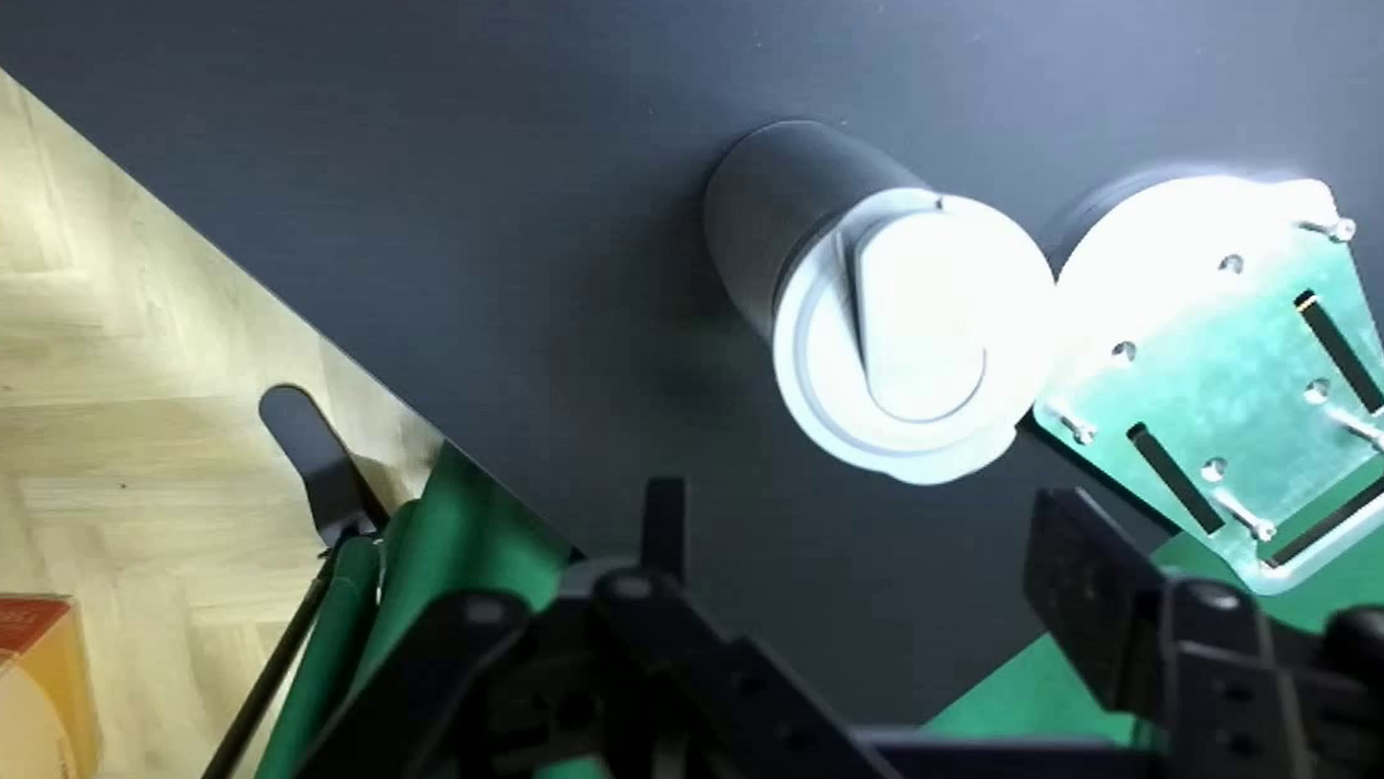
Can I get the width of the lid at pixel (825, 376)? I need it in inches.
3.4 in
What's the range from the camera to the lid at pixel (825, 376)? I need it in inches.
11.0 in
